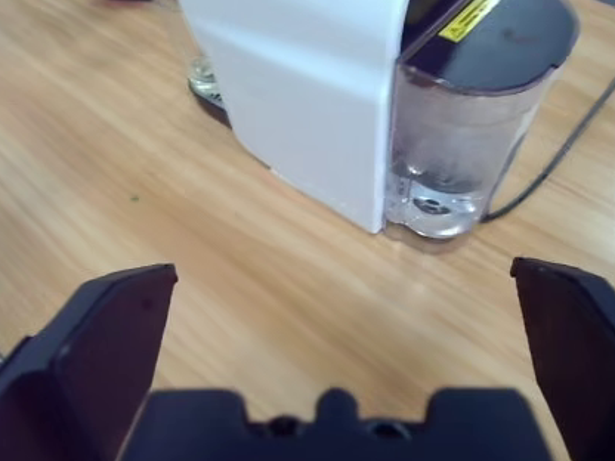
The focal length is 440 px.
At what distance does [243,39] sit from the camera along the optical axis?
0.325 meters

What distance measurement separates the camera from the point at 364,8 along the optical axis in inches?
9.41

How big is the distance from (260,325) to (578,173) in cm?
31.6

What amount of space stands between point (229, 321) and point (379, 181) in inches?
6.33

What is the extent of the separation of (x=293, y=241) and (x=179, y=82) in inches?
9.85

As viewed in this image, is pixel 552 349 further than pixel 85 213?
No

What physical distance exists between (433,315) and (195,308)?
193 mm

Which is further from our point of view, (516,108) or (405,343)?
(405,343)

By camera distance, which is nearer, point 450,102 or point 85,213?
point 450,102

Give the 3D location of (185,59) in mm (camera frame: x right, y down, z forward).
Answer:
(-135, -189, 533)

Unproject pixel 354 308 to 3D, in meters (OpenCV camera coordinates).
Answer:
(0.037, 0.062, 0.346)

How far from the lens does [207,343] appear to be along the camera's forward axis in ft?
1.127

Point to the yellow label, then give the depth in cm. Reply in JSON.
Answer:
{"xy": [466, 16], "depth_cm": 25.8}

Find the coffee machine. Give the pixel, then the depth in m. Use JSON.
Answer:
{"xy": [317, 46], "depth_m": 0.276}

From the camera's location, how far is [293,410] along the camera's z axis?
0.307m

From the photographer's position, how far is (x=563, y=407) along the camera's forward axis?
0.281ft

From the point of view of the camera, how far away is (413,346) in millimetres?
323

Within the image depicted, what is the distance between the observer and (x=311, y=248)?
15.02 inches

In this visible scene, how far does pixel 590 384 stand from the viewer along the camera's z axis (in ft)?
0.253
